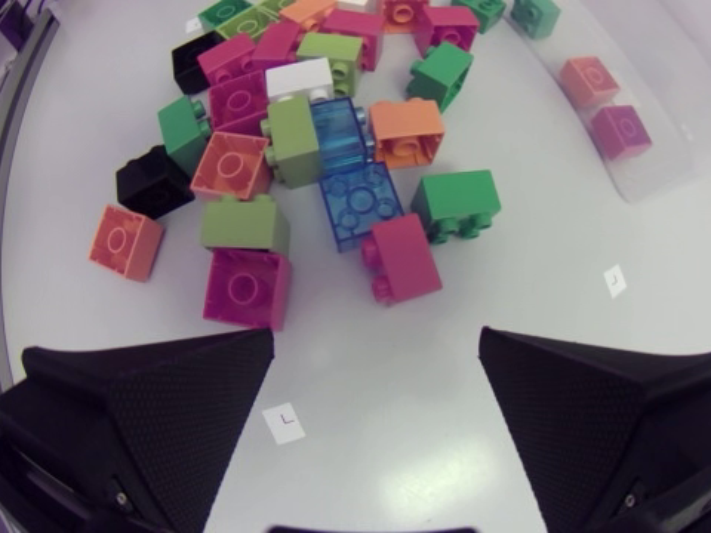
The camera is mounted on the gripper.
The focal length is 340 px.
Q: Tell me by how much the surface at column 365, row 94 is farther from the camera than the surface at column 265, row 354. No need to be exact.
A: 71 millimetres
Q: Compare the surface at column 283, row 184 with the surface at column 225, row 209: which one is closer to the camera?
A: the surface at column 225, row 209
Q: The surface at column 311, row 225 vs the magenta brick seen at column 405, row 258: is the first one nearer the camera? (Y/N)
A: N
